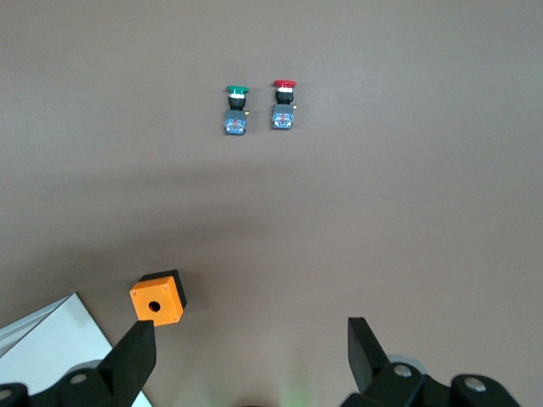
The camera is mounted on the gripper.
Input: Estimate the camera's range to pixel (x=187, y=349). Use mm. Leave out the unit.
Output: 684
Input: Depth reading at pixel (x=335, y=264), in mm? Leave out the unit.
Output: 639
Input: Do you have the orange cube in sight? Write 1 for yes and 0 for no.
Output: 1
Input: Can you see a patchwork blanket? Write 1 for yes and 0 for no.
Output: 0
